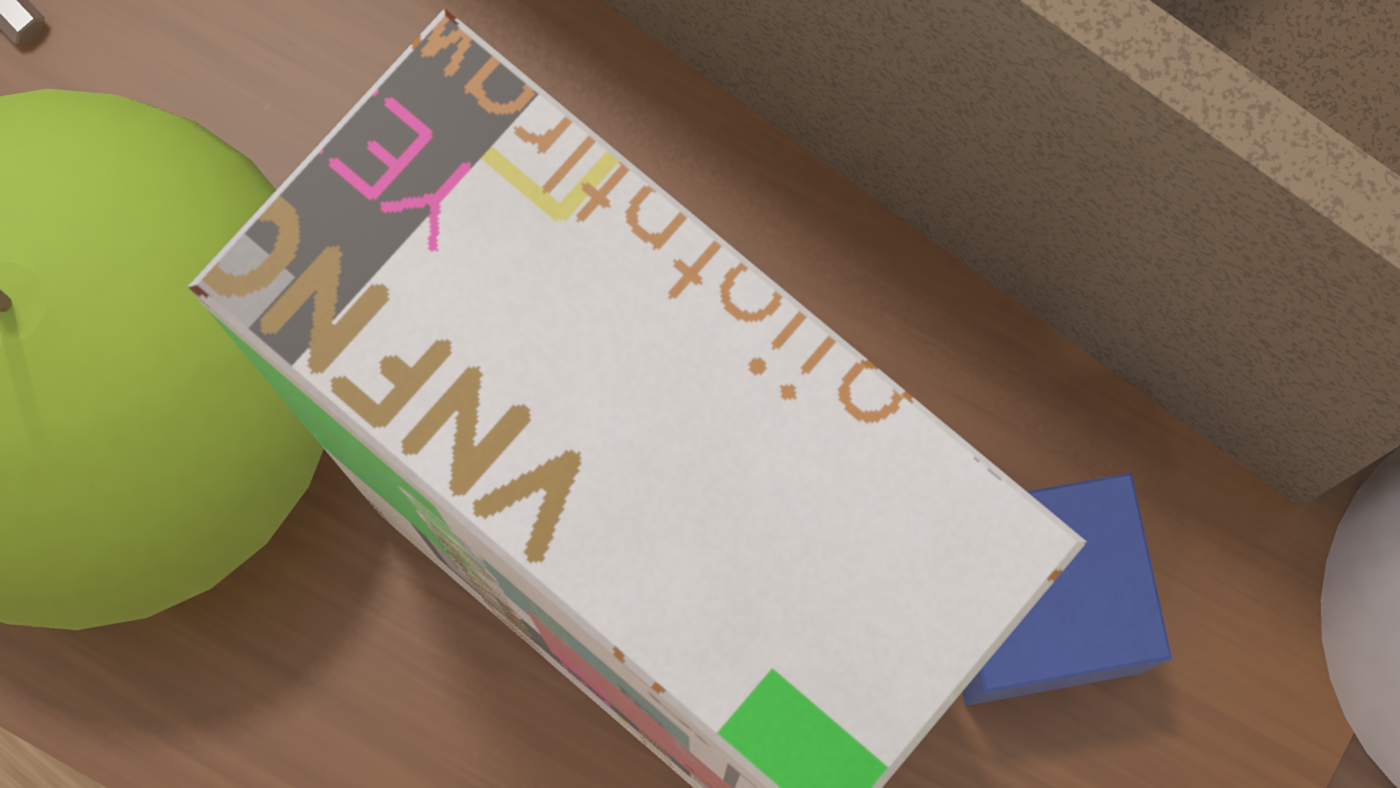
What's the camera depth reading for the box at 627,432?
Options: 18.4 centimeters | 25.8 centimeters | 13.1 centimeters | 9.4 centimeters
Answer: 25.8 centimeters
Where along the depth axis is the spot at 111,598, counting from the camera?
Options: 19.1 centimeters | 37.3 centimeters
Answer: 37.3 centimeters
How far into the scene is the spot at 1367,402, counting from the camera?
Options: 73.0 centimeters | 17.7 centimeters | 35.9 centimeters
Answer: 35.9 centimeters
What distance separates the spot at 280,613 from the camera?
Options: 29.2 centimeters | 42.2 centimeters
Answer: 42.2 centimeters
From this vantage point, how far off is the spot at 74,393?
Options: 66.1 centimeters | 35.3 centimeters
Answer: 35.3 centimeters
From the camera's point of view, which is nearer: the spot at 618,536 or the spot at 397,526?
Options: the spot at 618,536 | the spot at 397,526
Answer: the spot at 618,536
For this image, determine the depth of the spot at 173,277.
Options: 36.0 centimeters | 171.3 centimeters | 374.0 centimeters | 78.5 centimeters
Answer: 36.0 centimeters
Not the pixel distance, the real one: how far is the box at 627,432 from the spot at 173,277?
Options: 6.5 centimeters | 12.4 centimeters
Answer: 12.4 centimeters
